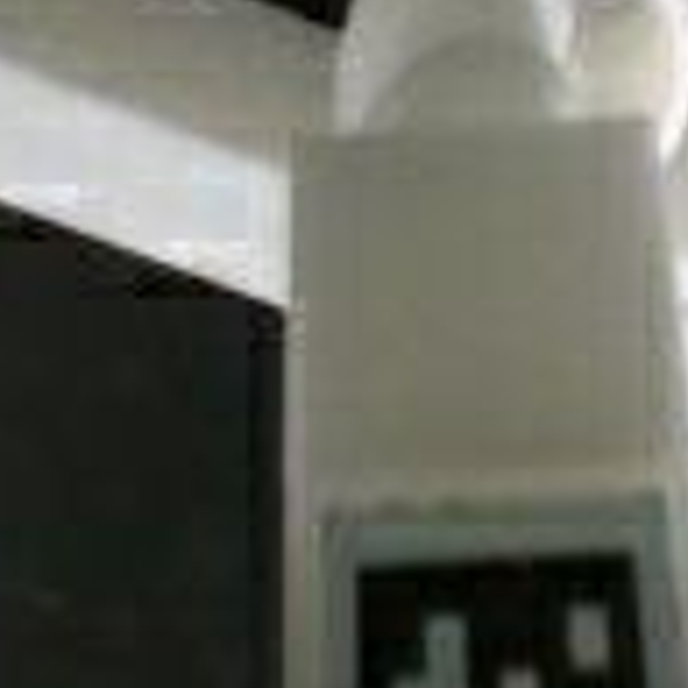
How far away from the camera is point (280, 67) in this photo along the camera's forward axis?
23.2cm

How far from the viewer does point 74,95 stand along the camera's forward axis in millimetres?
225

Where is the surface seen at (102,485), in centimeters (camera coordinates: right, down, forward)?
(-6.5, 2.1, 30.9)

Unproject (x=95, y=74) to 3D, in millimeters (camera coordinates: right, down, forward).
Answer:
(-49, -30, 226)

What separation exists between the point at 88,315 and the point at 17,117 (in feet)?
0.199

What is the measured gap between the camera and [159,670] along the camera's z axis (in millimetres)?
338

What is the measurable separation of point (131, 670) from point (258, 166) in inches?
5.70

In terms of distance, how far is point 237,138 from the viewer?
22.5 centimetres

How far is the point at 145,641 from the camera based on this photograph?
1.096ft

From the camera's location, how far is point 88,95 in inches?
8.85

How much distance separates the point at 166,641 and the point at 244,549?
36 mm

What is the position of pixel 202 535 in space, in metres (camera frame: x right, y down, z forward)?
(-0.039, 0.029, 0.312)

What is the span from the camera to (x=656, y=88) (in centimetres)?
20.3

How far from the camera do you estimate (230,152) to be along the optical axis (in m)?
0.224

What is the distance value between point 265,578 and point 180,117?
10.9 centimetres

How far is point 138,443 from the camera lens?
0.987 ft
